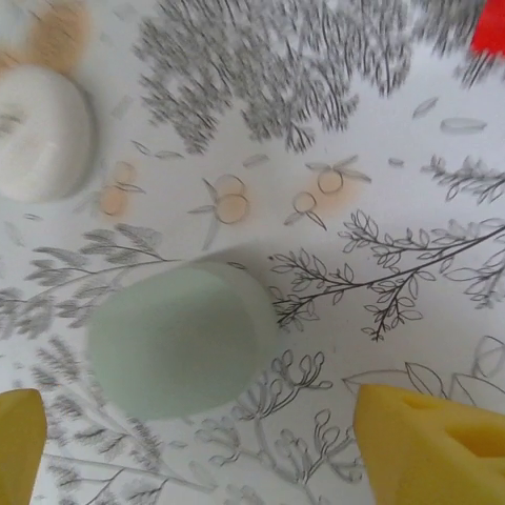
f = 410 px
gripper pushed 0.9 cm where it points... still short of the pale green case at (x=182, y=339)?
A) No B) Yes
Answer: B) Yes
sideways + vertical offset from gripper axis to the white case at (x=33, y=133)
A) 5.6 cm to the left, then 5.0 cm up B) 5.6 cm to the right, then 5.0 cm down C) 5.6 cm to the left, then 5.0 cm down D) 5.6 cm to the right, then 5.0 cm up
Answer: A) 5.6 cm to the left, then 5.0 cm up
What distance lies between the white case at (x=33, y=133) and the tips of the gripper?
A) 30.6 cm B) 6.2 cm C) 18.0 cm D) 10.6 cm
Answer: D) 10.6 cm
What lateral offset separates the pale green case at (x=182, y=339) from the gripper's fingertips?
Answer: 0.5 cm to the left.
